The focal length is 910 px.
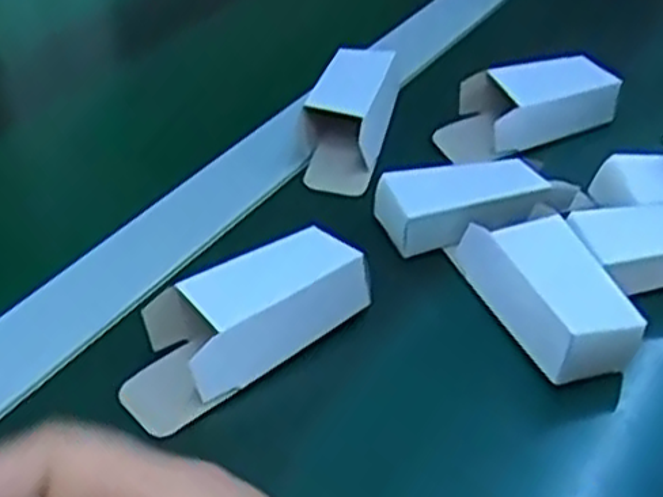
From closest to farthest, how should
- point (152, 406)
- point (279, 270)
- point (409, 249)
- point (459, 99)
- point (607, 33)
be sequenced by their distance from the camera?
point (152, 406), point (279, 270), point (409, 249), point (459, 99), point (607, 33)

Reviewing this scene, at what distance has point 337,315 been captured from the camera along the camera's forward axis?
0.486 metres

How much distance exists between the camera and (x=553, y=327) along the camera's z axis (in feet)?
1.448

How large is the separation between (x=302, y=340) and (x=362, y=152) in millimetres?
151

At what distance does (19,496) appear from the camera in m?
0.206

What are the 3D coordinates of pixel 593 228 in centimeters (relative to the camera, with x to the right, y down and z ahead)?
(14.2, -1.1, 49.8)

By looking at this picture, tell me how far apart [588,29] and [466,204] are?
528mm

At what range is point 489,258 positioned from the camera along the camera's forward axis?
494 mm

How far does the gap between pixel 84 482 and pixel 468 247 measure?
0.338 metres

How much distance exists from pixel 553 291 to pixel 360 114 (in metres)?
0.202

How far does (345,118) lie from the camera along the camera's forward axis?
59.5cm

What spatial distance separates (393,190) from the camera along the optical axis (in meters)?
0.516

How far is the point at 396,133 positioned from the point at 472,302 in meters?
0.168

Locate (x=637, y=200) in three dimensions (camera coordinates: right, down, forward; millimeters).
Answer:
(176, -28, 527)

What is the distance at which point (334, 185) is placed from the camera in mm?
583

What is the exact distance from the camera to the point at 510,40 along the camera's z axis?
3.376 ft

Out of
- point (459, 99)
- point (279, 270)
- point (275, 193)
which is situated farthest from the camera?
point (459, 99)

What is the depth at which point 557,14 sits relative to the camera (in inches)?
37.50

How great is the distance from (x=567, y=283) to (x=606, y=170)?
0.120 metres

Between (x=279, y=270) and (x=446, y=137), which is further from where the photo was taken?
(x=446, y=137)

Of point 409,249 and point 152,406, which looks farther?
point 409,249

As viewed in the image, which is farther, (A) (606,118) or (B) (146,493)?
(A) (606,118)

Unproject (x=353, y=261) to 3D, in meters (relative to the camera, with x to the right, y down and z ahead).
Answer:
(0.011, 0.007, 0.466)
